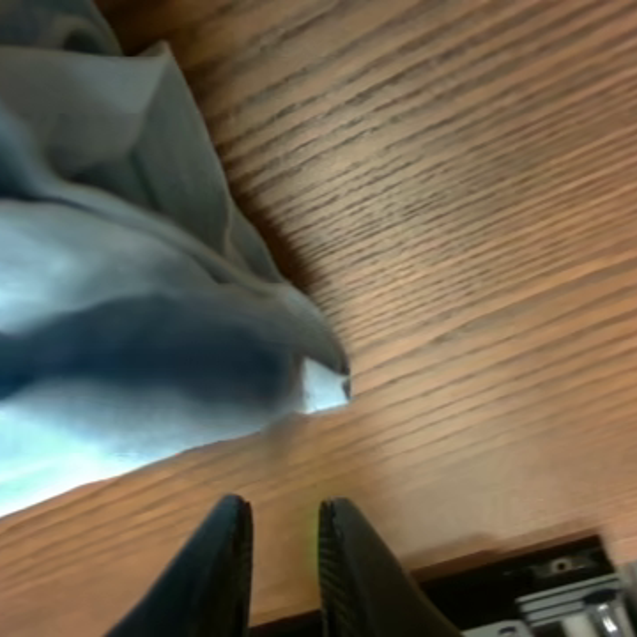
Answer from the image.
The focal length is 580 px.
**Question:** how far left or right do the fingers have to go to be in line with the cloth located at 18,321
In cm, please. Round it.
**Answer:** Left by 6 centimetres

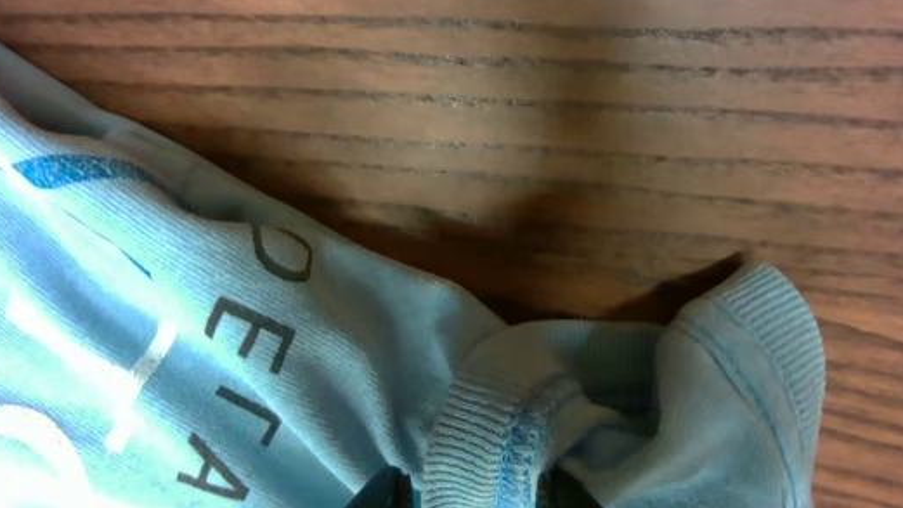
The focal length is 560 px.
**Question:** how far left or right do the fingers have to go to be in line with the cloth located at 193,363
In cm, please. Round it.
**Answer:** Left by 6 centimetres

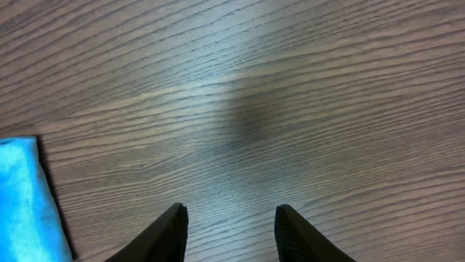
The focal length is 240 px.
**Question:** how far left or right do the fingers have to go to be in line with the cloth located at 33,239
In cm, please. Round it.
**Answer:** Left by 23 centimetres

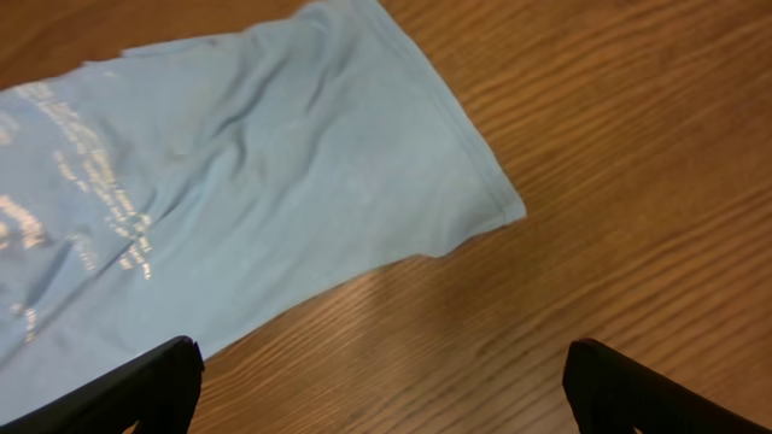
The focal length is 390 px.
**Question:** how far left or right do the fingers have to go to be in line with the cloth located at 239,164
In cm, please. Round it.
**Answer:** Left by 11 centimetres

